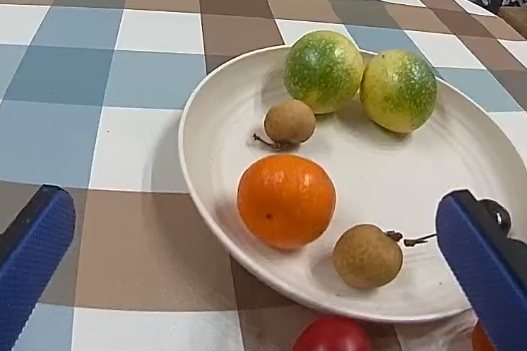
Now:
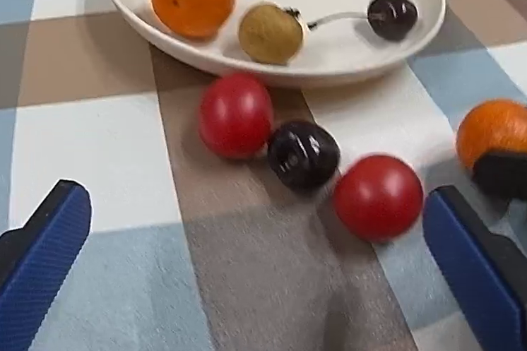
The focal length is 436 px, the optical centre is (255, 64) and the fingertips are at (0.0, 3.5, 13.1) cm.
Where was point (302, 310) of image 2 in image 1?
out of view
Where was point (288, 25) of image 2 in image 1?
[391, 255]
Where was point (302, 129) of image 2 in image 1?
out of view
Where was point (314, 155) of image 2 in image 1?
out of view
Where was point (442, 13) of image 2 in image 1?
out of view
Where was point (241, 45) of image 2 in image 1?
[334, 267]
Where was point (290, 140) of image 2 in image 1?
out of view
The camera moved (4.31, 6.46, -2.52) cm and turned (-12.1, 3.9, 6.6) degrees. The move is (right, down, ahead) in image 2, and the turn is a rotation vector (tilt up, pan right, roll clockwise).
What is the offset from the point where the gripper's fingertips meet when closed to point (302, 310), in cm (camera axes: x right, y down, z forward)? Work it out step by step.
Match in image 1: out of view, so can't triangulate
Depth ≈ 15.6 cm
Right of the camera ≈ 1.9 cm
Down from the camera ≈ 10.0 cm
Offset = (right, down, depth) − fingertips = (1.9, 10.0, 15.6) − (0.0, 3.5, 13.1) = (1.9, 6.5, 2.5) cm
If I closed now, would that point be between the fingertips? no
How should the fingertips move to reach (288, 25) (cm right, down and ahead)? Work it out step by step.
Match in image 1: (391, 255)
Lens distortion: too large to triangulate
Depth ≈ 23.5 cm
Right of the camera = (x − centre x) × depth / focal length = (288 − 255) × 23.5 / 436 = 1.8 cm
Down from the camera = (y − centre y) × depth / focal length = (25 − 64) × 23.5 / 436 = -2.1 cm
Offset = (right, down, depth) − fingertips = (1.8, -2.1, 23.5) − (0.0, 3.5, 13.1) = (1.8, -5.6, 10.4) cm
If I closed now, would that point be between the fingertips? no
